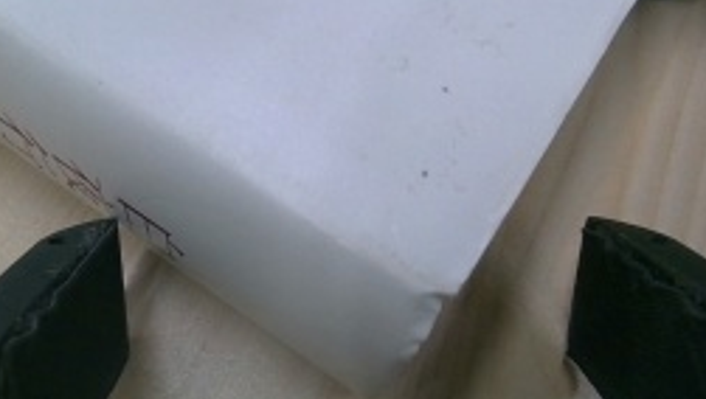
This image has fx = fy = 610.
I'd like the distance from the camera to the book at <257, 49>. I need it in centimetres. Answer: approximately 7.6 centimetres
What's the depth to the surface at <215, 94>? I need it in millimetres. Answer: approximately 73 millimetres
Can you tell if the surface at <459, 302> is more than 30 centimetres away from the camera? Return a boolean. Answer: false
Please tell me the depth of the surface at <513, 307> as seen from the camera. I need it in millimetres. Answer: approximately 113 millimetres
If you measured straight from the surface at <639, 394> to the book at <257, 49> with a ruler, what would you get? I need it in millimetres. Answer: approximately 65 millimetres
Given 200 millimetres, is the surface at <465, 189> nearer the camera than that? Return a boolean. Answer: true
